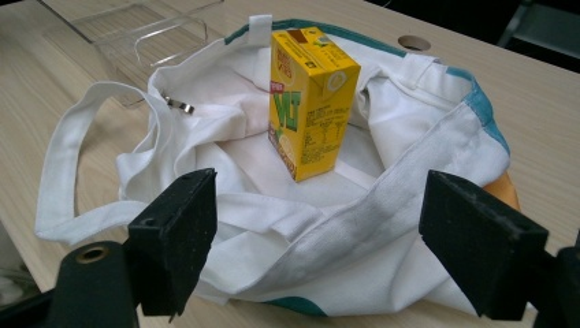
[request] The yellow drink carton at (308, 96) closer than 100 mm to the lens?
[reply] No
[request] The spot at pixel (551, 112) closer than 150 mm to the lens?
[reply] No
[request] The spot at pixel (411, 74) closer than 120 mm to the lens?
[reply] No
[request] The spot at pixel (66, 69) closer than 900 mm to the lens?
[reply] Yes
